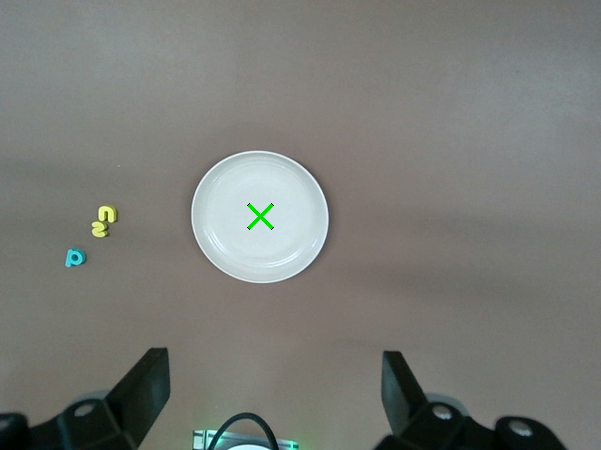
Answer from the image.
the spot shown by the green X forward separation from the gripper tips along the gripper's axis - 389 mm
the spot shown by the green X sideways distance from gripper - 49 mm to the left
